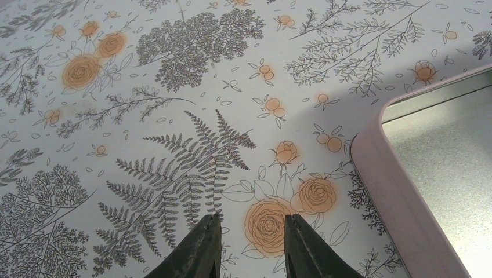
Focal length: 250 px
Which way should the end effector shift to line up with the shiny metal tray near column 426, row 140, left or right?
Easy: right.
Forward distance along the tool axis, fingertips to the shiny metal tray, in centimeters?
Still 10.4 cm.
